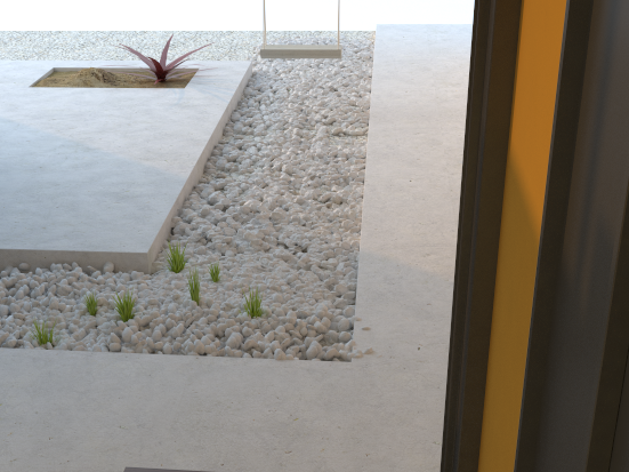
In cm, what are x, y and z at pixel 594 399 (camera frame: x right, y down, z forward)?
(24, 14, 87)

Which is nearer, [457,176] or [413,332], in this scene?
[413,332]

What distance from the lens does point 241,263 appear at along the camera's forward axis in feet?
13.4

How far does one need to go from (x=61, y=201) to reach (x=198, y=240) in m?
0.71

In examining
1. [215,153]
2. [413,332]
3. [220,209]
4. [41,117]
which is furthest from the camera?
[41,117]

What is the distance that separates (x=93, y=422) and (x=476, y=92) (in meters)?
1.79

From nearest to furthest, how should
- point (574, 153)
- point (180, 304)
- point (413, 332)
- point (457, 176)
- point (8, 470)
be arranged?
point (574, 153)
point (8, 470)
point (413, 332)
point (180, 304)
point (457, 176)

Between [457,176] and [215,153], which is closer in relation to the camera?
[457,176]

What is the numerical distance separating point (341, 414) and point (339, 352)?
1.26 feet

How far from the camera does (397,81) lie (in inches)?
265

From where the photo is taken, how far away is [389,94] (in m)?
6.43

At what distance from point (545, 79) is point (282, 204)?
11.5 feet

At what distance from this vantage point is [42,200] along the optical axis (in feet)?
14.8

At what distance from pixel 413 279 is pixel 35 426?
1.59 metres

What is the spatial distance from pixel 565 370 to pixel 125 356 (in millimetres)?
2378

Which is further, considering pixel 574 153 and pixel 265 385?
pixel 265 385

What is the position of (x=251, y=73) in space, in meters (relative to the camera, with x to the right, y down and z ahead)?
(-0.44, -1.12, 7.05)

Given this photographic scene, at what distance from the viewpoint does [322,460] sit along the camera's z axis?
2.77 m

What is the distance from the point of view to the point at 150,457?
277 cm

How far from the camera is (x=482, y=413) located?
1.72 meters

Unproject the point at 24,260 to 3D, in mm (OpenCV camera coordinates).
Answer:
(-1170, 95, 4008)

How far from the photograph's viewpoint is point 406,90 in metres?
6.51

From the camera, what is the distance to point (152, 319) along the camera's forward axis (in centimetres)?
353
